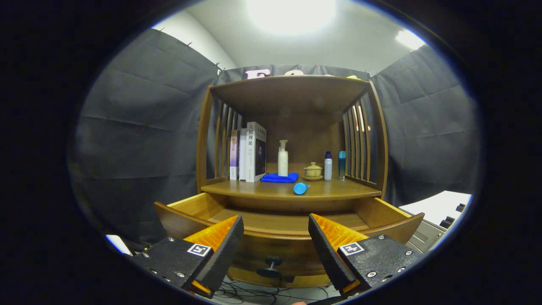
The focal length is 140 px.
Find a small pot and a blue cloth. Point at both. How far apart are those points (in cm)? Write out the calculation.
Small pot: at (313, 170), depth ~ 53.4 cm
Blue cloth: at (272, 177), depth ~ 53.9 cm
Gap across the image ~ 16.7 cm
Depth gap = 53.9 - 53.4 = 0.5 cm
Distance = sqrt(gap across the image**2 + depth gap**2) = sqrt(16.7**2 + 0.5**2) = 16.7 cm
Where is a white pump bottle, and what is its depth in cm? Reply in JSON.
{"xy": [283, 153], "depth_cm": 58.2}
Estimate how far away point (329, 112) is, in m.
0.606
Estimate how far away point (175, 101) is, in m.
0.800
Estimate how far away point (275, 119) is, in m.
0.698
